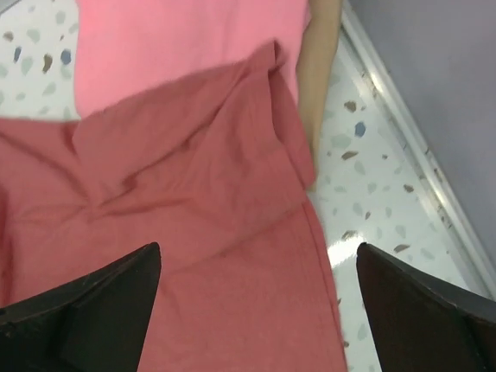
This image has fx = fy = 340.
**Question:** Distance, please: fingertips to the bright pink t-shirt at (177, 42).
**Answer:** Around 24.8 cm, I'd say.

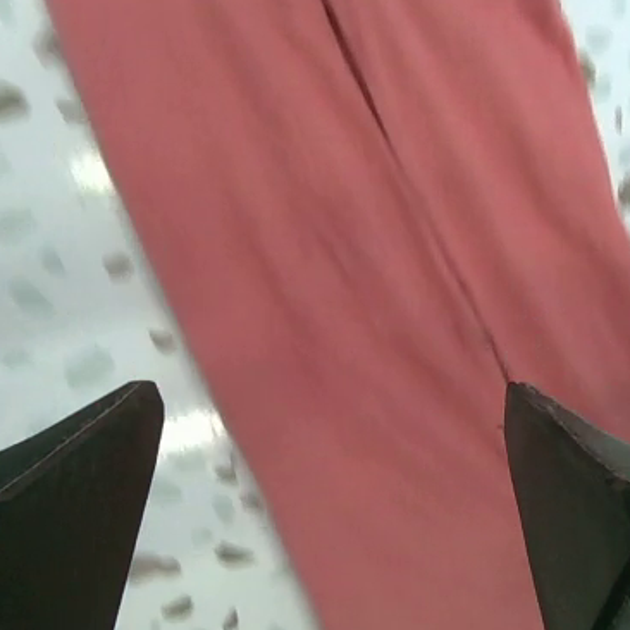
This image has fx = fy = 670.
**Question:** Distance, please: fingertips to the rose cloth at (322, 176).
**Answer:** Around 16.7 cm, I'd say.

